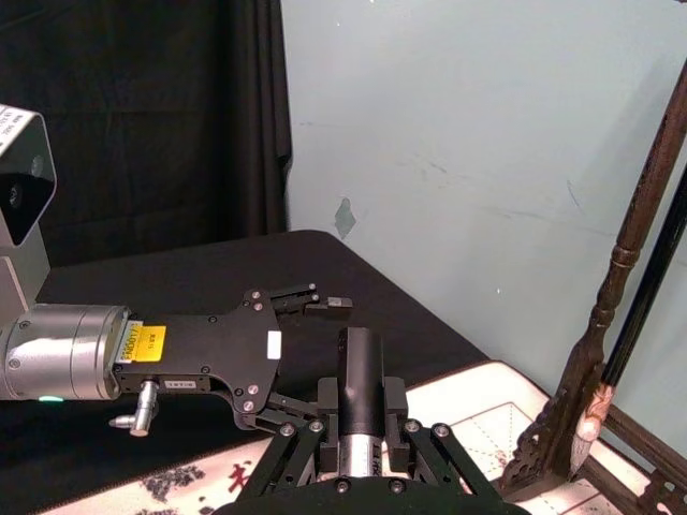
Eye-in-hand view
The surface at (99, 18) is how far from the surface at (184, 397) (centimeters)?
71.2 centimeters
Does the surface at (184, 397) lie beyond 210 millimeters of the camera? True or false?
True
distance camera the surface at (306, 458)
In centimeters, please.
13.4 centimeters
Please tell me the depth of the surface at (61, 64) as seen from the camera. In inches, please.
29.4 inches
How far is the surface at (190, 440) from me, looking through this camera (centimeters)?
35.4 centimeters
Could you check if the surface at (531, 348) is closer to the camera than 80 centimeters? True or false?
True
